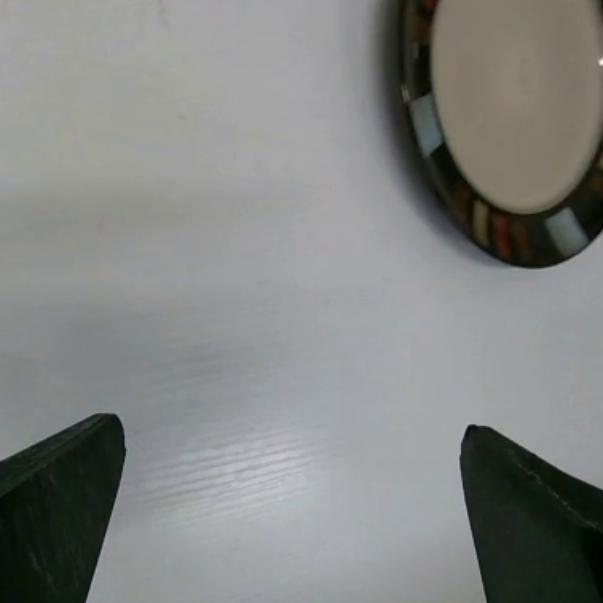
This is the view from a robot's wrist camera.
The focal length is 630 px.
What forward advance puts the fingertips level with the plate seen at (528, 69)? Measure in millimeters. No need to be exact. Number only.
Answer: 286
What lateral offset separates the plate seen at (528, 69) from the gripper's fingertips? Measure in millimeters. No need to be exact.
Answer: right: 130
